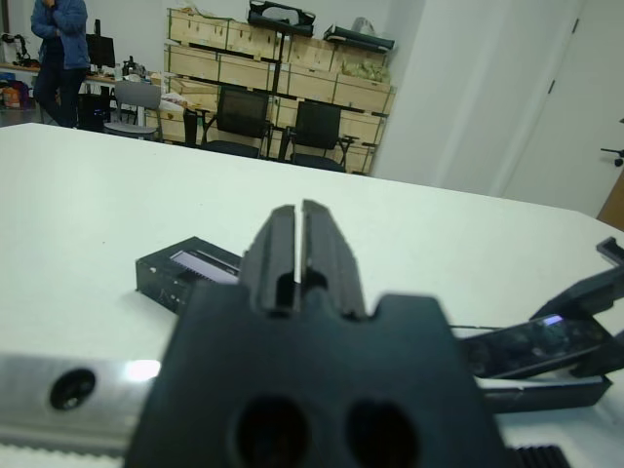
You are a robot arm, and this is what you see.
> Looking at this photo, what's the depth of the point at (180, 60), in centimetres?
251.0 cm
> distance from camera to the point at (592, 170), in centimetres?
211.6 cm
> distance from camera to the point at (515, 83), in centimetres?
243.3 cm
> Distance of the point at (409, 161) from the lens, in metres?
2.727 m
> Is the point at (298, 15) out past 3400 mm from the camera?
no
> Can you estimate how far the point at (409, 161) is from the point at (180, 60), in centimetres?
225.8 cm
